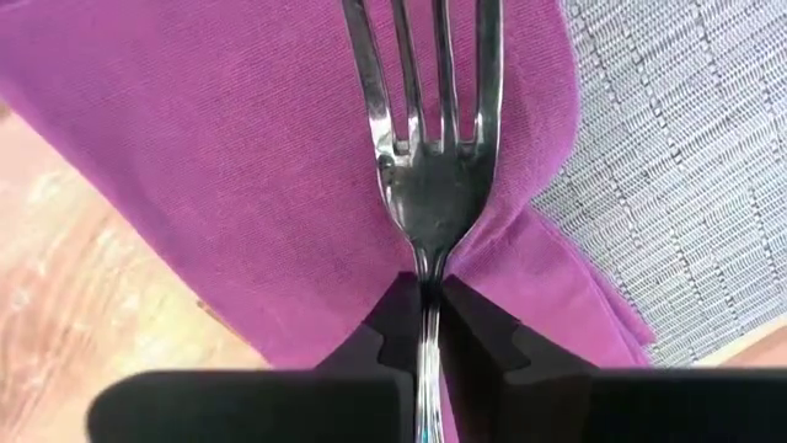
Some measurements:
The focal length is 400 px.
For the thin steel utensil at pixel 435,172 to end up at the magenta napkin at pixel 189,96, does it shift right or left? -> left
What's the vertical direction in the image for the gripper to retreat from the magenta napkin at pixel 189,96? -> down
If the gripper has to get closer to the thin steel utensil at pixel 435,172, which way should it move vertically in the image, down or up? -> up
